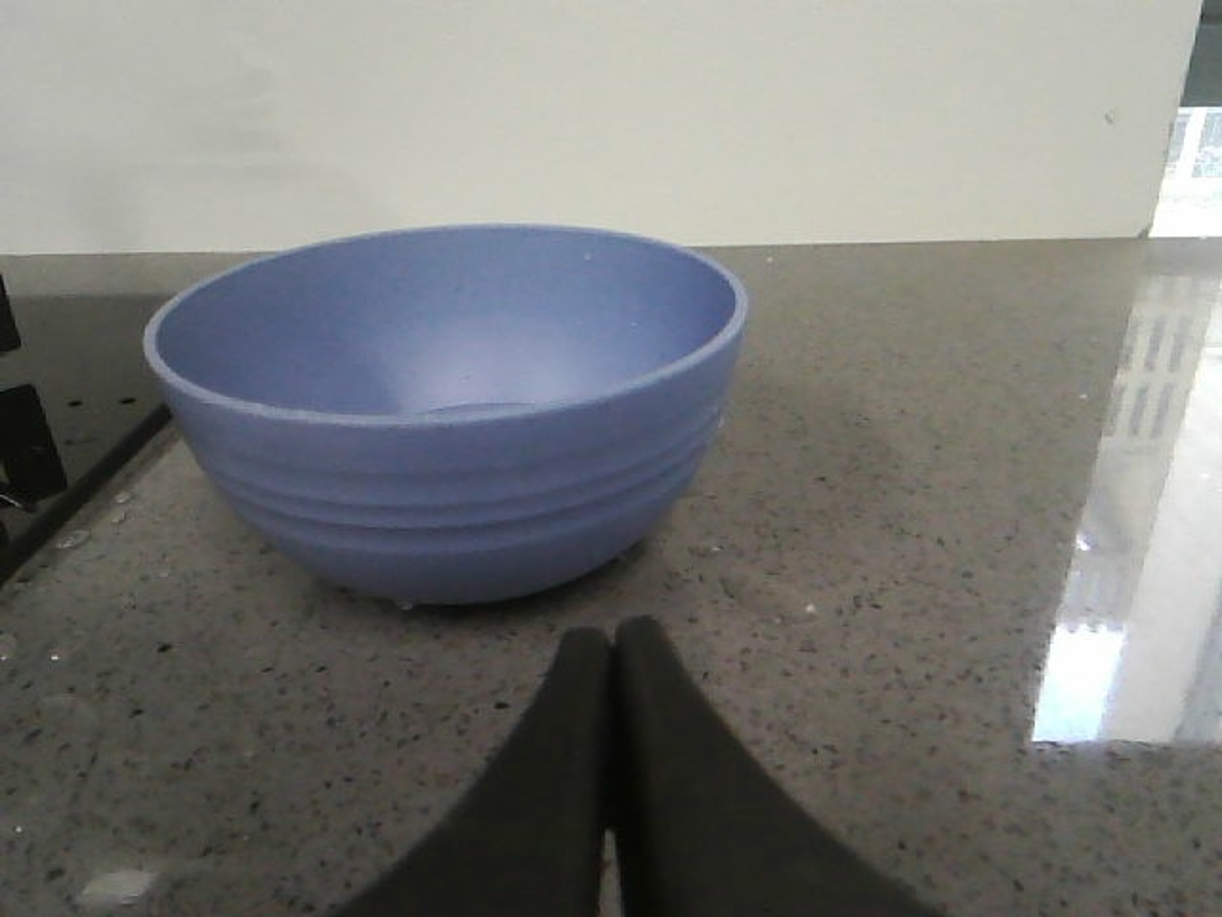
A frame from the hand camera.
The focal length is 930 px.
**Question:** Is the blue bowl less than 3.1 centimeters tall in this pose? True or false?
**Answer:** false

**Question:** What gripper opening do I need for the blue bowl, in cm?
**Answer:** 12.0 centimeters

